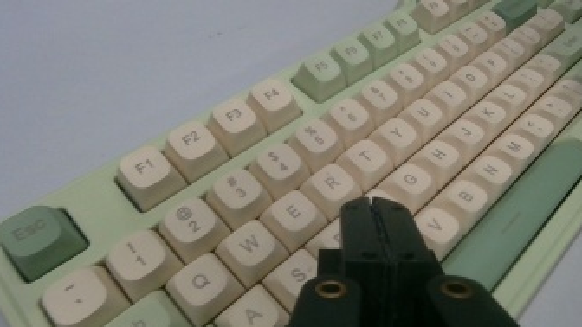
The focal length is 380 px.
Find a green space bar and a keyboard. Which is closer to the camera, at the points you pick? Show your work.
Green space bar: pixel (482, 256), depth ≈ 12.9 cm
Keyboard: pixel (465, 113), depth ≈ 17.6 cm
Comparison: 12.9 < 17.6
Answer: green space bar
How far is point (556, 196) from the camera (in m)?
0.148
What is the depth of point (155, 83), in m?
0.212
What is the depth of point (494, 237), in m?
0.133
